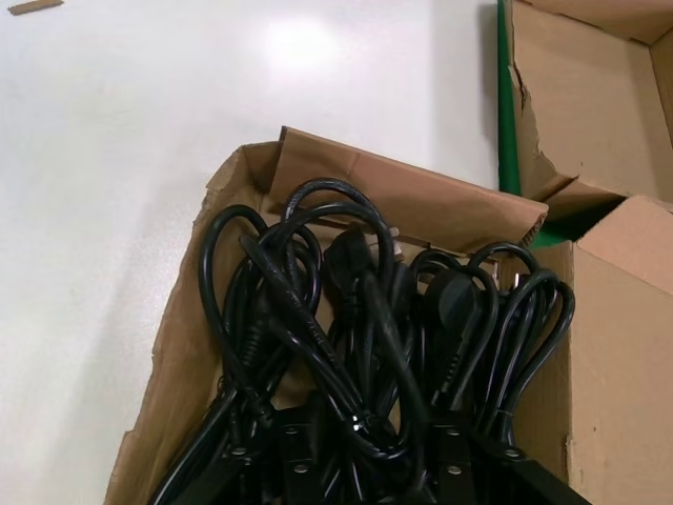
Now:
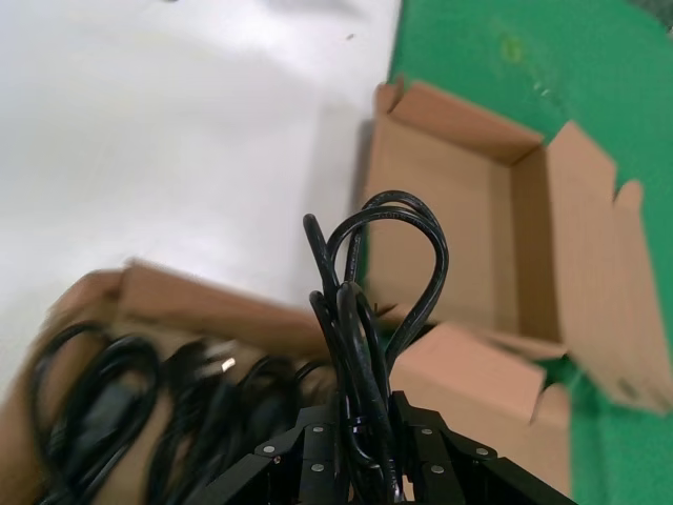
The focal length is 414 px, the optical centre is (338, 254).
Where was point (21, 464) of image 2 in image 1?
[200, 353]
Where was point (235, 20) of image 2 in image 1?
out of view
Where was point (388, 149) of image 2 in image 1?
[515, 31]
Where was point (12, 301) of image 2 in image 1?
[154, 196]
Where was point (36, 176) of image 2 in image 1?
[156, 69]
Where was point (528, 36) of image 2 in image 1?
out of view
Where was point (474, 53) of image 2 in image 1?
out of view
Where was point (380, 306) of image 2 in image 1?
[558, 178]
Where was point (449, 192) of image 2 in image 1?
[587, 75]
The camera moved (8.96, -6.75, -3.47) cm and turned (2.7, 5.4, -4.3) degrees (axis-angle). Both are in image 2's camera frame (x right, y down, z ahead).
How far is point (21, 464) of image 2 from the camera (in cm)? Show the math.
Same point in image 1: (200, 353)
Lens distortion: small
Corrected for the turn = (200, 353) rotated by (-2.7, -5.4, 4.3) degrees = (145, 365)
Shift in x = 145 − 21 = 124 px
Pixels from centre = 145 − 338 = -193 px
Depth = (focal length × move right − pixels from centre × move ahead) ÷ shift = (414 × 8.96 − (-193) × (-3.47)) ÷ 124 = (3709.44 − 669.71) ÷ 124 = 3039.73 ÷ 124 = 24.5 cm
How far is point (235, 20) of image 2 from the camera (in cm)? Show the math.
Same point in image 1: out of view, so can't triangulate
Estimated depth ≈ 44.3 cm
